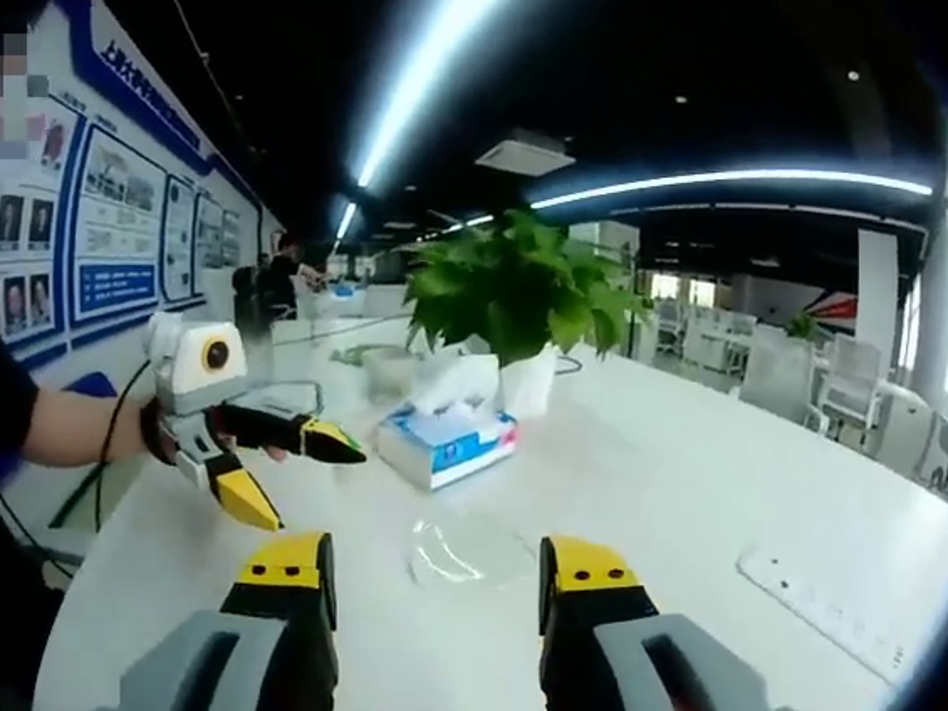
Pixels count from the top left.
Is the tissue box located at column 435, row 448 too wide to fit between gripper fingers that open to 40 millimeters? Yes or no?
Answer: yes
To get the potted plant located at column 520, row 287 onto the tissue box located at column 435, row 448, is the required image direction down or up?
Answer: down
